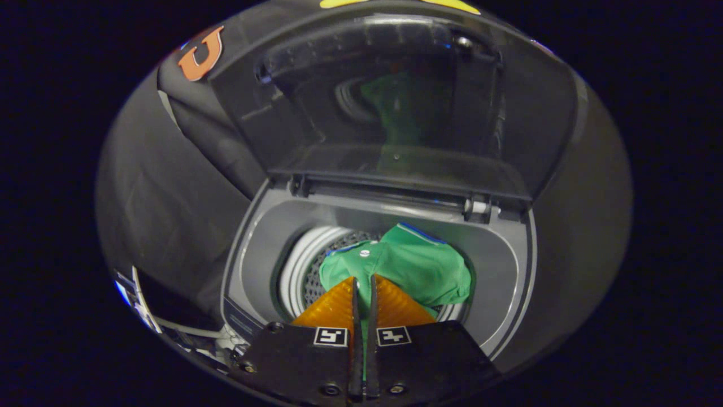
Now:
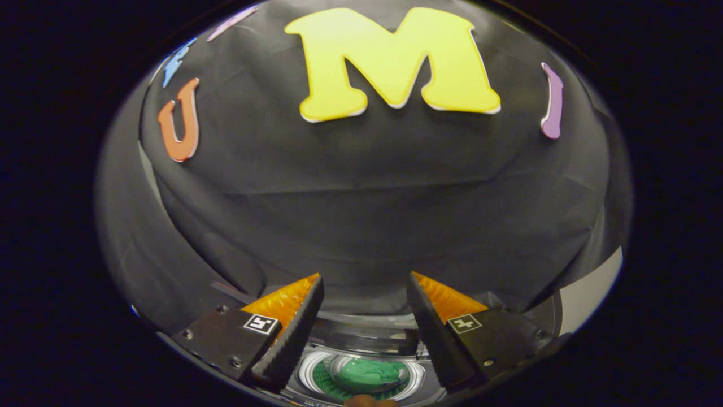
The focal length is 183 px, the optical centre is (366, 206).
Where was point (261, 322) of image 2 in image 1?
on the gripper
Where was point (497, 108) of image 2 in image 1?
out of view
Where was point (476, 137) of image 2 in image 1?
out of view
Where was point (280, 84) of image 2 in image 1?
out of view
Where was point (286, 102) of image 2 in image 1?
out of view
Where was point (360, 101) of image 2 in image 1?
out of view
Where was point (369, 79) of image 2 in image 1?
out of view
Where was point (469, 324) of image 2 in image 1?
on the gripper
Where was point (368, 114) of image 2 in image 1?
out of view
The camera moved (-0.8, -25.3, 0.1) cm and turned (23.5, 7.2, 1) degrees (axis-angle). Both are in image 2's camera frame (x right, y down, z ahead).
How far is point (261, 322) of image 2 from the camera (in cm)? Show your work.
Same point in image 1: it moves with the camera, so can't triangulate
Estimated depth ≈ 6.1 cm
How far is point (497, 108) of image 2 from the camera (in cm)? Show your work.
Same point in image 1: out of view, so can't triangulate
Estimated depth ≈ 22.4 cm
